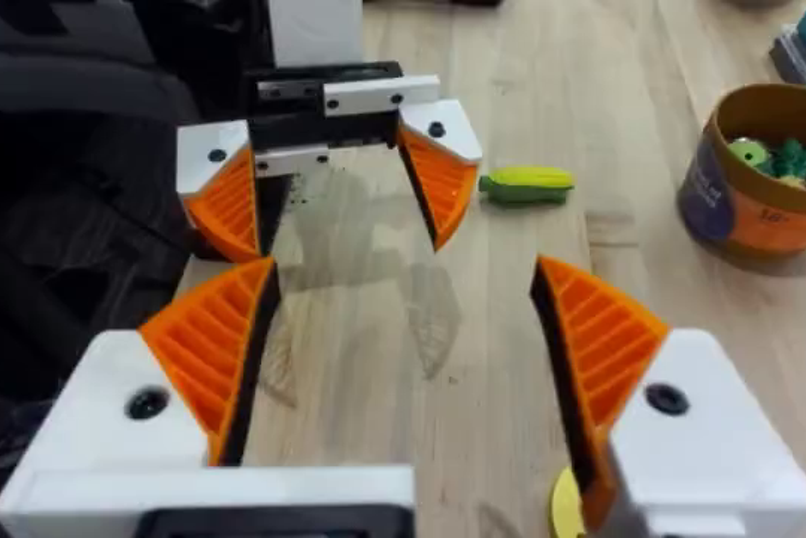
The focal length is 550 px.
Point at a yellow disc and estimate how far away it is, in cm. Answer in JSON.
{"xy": [567, 505], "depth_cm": 35.2}
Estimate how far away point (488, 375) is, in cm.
42.5
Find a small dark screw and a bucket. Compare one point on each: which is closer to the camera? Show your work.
Small dark screw: pixel (666, 398), depth ≈ 11.7 cm
Bucket: pixel (763, 217), depth ≈ 44.3 cm
Depths: 11.7 < 44.3
Closer: small dark screw
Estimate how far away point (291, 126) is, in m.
0.349
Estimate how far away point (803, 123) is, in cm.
49.5
